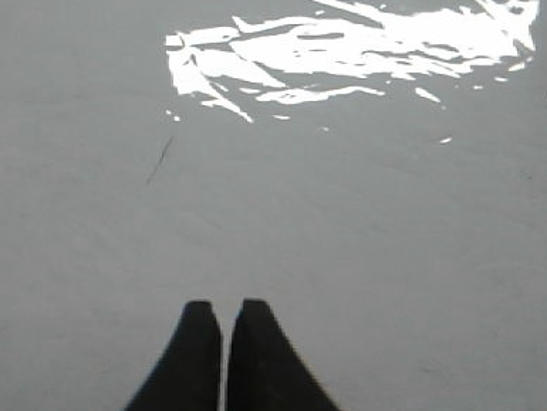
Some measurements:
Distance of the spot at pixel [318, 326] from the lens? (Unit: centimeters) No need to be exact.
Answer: 19 cm.
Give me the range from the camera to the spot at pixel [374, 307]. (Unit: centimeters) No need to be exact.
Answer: 19 cm.
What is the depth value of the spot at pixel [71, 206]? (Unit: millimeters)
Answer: 187 mm.
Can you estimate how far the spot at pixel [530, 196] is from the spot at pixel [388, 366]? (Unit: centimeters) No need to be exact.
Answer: 7 cm.
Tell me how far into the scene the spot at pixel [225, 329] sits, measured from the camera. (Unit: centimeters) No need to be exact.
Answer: 10 cm.
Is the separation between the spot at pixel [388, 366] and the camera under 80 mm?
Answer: No.
